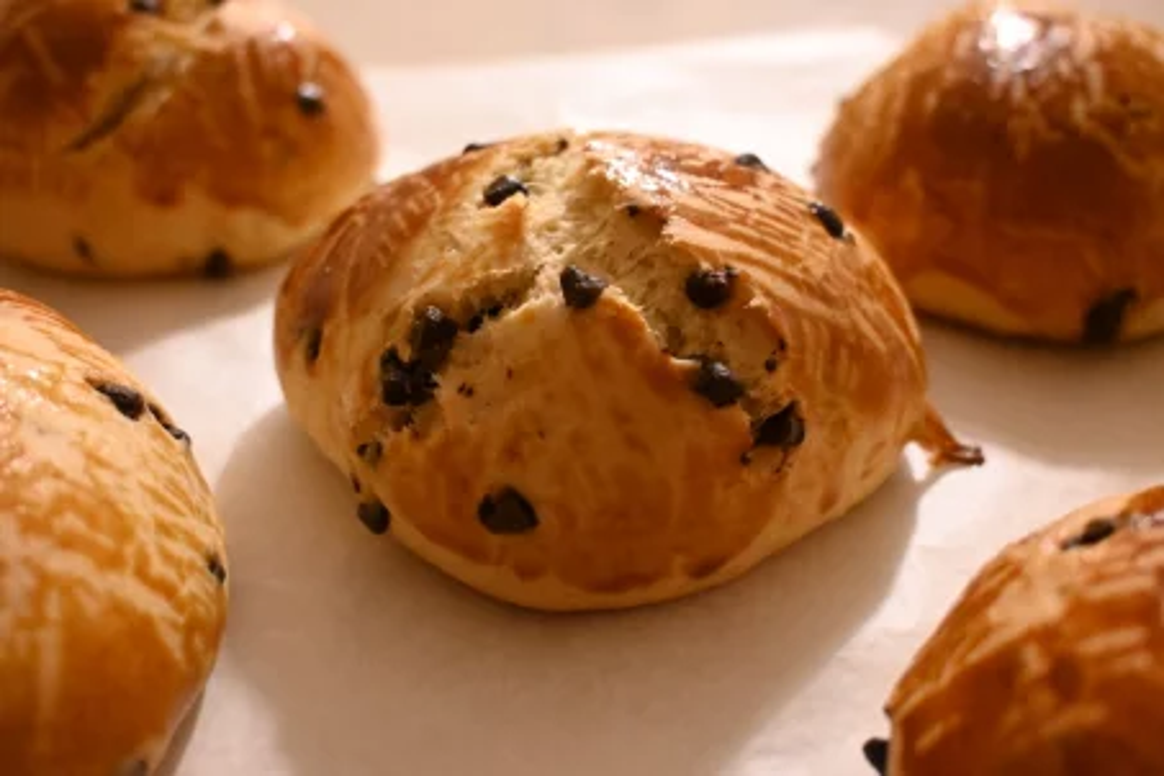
Planning a pinch grasp on the baked pastry near (599, 368): how wide is it?
0.090 metres

